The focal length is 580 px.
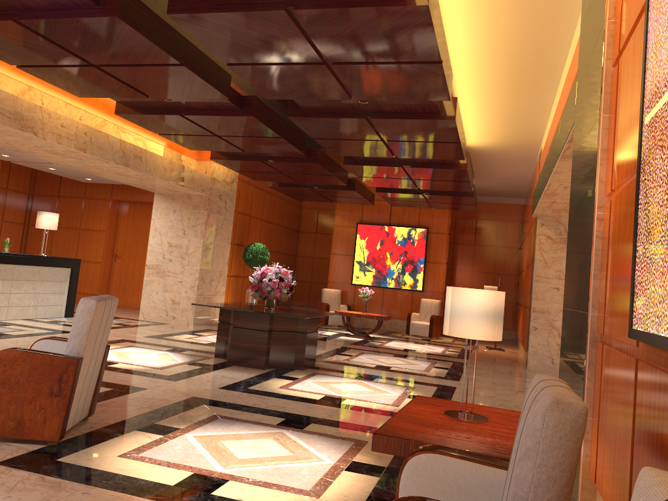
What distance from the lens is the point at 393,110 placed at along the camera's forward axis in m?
7.13

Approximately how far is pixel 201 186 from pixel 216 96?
5.25 meters

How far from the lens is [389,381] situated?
7506 mm

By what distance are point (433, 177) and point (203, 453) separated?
302 inches

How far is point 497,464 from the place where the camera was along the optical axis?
2.29 metres

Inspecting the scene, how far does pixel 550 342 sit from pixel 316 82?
6.71 m

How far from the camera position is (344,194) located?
13.8 meters

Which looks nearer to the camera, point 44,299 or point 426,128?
point 426,128

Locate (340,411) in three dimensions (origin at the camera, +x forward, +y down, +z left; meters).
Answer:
(5.52, 1.76, -0.07)

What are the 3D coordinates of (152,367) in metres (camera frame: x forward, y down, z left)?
(6.83, 1.66, 2.14)

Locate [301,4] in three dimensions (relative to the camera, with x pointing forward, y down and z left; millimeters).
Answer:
(4462, -1722, 249)

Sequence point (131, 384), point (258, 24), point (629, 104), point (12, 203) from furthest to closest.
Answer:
point (12, 203) > point (131, 384) > point (258, 24) > point (629, 104)

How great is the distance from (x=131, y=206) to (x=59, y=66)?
865 cm

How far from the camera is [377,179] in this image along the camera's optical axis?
11389 mm

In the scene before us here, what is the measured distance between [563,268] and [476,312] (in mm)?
7763

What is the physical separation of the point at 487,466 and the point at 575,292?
2.10 meters

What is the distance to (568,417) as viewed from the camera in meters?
1.73

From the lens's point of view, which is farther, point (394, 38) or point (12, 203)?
point (12, 203)

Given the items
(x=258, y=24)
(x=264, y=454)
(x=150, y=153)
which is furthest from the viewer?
(x=150, y=153)

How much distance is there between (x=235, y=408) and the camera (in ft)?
17.1

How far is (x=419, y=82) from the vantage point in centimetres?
579

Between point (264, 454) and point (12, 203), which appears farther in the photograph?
point (12, 203)

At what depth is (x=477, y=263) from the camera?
56.9 ft
